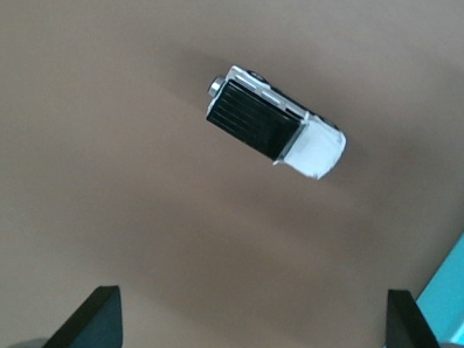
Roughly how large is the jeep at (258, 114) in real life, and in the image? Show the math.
Real span ≈ 12.7 cm
Edges: (212, 84), (335, 164)
Span in pixels = sqrt((335 - 212)^2 + (164 - 84)^2) = 147 px
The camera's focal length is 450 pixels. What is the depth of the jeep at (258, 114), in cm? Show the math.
Distance = focal length * real span / span in pixels = 450 * 12.7 / 147 = 38.9 cm
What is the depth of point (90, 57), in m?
0.434
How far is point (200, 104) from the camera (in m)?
0.437
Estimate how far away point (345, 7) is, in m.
0.404
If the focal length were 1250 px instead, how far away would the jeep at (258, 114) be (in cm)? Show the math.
Distance = focal length * real span / span in pixels = 1250 * 12.7 / 147 = 108.0 cm
